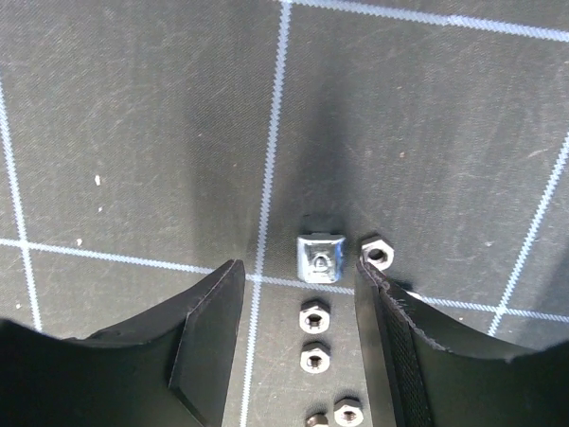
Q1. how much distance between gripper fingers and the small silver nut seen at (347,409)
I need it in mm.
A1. 85

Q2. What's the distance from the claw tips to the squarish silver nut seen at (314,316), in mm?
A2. 29

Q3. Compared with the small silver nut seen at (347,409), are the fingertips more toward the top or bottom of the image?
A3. top

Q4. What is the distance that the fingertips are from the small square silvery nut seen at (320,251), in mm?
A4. 12

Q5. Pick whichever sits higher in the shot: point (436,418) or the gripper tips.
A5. the gripper tips

